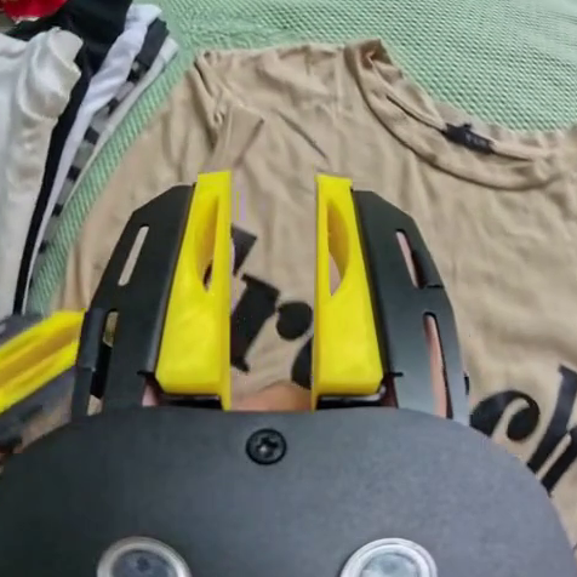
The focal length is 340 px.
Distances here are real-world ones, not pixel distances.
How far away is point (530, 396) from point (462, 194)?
0.598 feet

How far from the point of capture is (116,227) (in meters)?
0.291

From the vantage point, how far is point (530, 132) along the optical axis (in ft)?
0.852

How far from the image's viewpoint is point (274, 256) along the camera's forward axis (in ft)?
0.916

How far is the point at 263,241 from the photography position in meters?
0.281

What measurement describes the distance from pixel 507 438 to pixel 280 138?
326 mm

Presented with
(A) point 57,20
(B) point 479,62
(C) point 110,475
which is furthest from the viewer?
(B) point 479,62

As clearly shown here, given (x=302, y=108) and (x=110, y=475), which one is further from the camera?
(x=302, y=108)

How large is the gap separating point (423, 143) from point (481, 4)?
254mm

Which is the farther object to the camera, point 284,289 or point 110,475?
point 284,289

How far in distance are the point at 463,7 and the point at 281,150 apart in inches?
12.04

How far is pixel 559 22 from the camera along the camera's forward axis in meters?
0.271

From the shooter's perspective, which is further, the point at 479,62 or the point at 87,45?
the point at 479,62

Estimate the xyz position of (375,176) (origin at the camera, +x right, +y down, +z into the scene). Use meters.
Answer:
(0.075, -0.093, 0.274)

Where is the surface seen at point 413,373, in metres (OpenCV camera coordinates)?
(0.026, 0.019, 0.069)

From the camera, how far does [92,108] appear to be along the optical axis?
25.7 cm

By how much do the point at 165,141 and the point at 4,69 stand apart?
0.230 meters

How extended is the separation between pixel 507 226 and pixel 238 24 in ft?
1.197

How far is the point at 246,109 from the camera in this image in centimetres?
29.0

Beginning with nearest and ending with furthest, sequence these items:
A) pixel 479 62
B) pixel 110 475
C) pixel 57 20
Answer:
pixel 110 475 < pixel 57 20 < pixel 479 62

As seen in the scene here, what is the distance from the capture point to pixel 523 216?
255 mm

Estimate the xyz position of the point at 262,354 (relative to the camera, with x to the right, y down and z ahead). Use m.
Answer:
(-0.020, 0.053, 0.276)

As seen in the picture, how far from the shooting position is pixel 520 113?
0.263m
